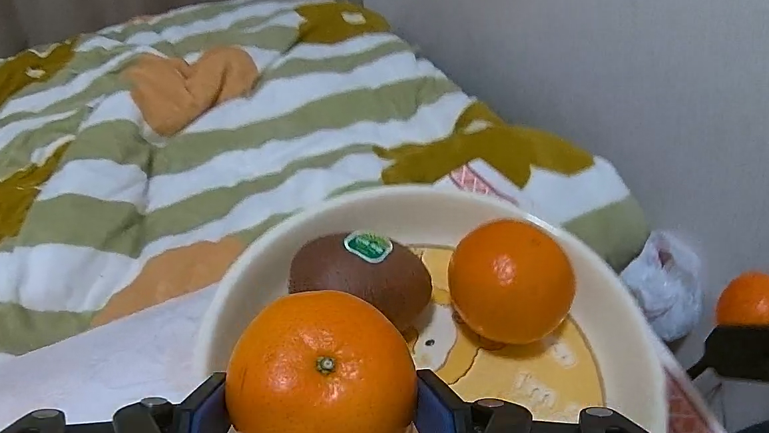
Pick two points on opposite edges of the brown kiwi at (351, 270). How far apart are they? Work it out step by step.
Real span: about 6.3 cm
Opposite edges: (298, 249), (430, 301)
Apparent span = sqrt((430 - 298)^2 + (301 - 249)^2) = 142 px
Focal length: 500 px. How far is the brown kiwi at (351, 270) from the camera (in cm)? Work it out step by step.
Depth = focal length * real span / apparent span = 500 * 6.3 / 142 = 22.2 cm
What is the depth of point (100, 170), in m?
0.558
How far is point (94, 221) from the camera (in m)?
0.508
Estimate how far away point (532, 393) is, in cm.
20.8
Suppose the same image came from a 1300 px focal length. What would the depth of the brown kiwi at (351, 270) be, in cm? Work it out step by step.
Depth = focal length * real span / apparent span = 1300 * 6.3 / 142 = 57.7 cm
